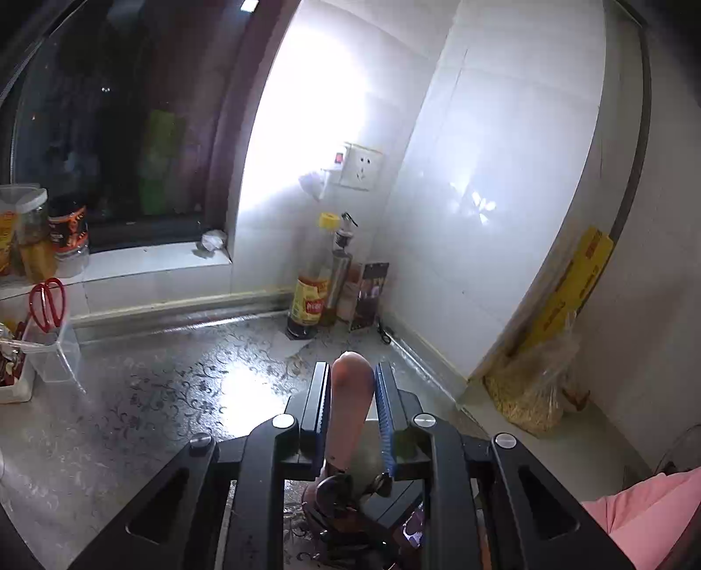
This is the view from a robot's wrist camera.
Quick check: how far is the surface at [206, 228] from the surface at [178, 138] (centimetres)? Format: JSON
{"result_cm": 19.4}
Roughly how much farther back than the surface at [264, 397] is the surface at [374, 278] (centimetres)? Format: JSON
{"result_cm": 16.9}
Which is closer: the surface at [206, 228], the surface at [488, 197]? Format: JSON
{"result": "surface at [488, 197]"}
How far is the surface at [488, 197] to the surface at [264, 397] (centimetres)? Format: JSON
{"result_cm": 50.4}
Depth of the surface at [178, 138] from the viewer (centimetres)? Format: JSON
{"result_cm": 35.5}
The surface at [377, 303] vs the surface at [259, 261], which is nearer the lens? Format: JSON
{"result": "surface at [259, 261]"}
